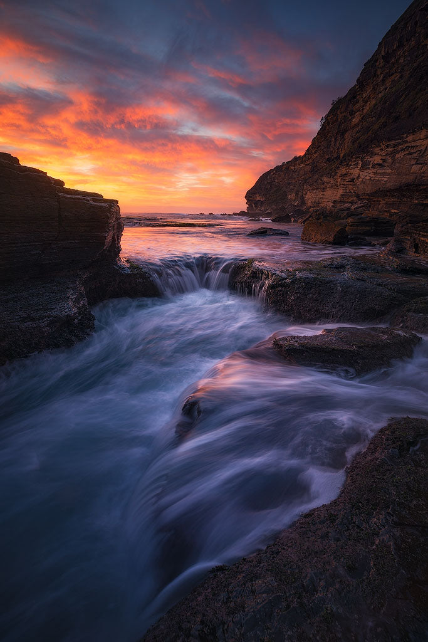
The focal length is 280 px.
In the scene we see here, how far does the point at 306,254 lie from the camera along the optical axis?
10.7 metres

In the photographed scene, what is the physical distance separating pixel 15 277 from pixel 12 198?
1.33 m

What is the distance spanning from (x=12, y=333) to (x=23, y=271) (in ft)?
4.64

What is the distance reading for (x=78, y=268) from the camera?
6.21 meters

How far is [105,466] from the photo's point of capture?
2.93 meters

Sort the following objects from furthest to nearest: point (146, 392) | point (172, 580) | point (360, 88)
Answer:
point (360, 88)
point (146, 392)
point (172, 580)

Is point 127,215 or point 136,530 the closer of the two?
point 136,530

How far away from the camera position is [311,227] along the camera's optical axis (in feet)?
48.9

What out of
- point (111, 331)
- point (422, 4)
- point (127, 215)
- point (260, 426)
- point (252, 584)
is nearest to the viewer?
point (252, 584)

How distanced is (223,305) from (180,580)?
6487 mm

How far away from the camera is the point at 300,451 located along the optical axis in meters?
2.24

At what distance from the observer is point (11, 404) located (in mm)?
3959

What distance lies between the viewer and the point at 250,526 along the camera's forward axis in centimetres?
180

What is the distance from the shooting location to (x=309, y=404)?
9.77ft

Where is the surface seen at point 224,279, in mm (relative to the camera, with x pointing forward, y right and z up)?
(9031, 324, 1327)

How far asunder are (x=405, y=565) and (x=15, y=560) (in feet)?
8.36

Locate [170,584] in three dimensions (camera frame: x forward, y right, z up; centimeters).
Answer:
(164, -25, -155)

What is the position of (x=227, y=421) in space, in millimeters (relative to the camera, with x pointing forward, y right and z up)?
(3039, 143, -1094)

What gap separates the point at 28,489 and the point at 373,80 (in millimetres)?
23054

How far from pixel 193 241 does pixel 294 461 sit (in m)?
14.4

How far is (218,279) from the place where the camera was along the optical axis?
9156mm

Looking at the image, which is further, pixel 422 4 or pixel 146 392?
pixel 422 4

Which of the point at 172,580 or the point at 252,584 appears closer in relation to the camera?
the point at 252,584
